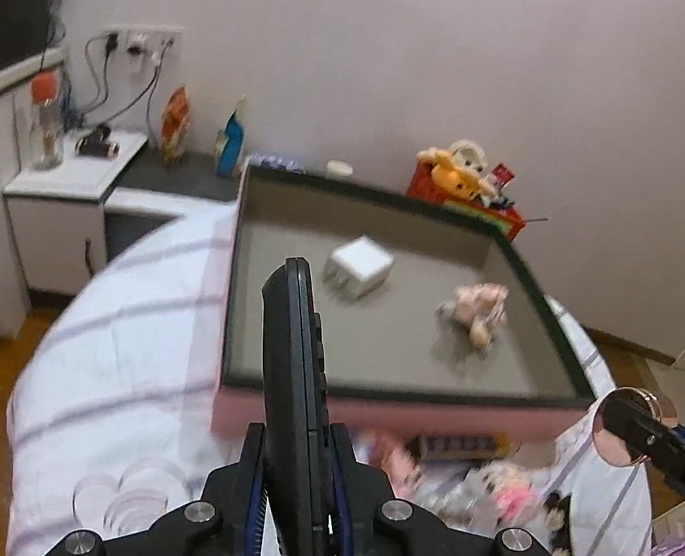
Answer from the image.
Need the farther of the black remote control located at (298, 399) and pixel (570, 361) from the camera.
=> pixel (570, 361)
What's the straight distance from pixel (370, 27) over to the black remote control located at (298, 399) in centimetres? Leave out the unit.
=> 115.2
am i right that pixel (133, 140) is further from camera than pixel (106, 243)
Answer yes or no.
=> Yes
Need to know the nearer one: pixel (54, 188) or pixel (370, 27).
=> pixel (54, 188)
depth of pixel (231, 85) relative to pixel (277, 411), how much more
(Unit: centimetres) Leave out the unit.
=> 93.4
how far is pixel (570, 361) from pixel (277, 411) in real life
(Unit: centimetres) Leave out the unit.
=> 29.4
Roughly how far is pixel (106, 243) from pixel (231, 85) in the actual scene in centimetres? Leave out the unit.
=> 57.3
